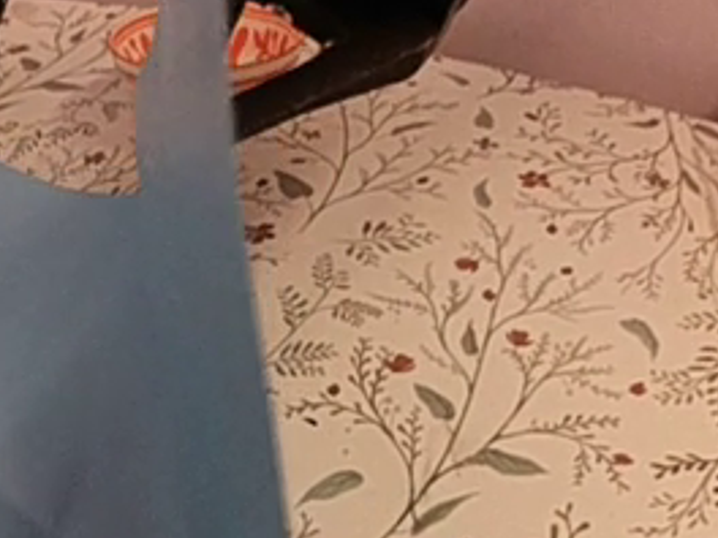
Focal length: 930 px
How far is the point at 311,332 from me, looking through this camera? 39.8 cm
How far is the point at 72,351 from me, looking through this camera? 37.6 cm
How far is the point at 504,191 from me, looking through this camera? 50.5 cm
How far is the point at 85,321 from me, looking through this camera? 39.2 cm
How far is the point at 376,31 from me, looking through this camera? 24.4 cm
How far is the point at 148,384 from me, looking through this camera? 35.3 cm
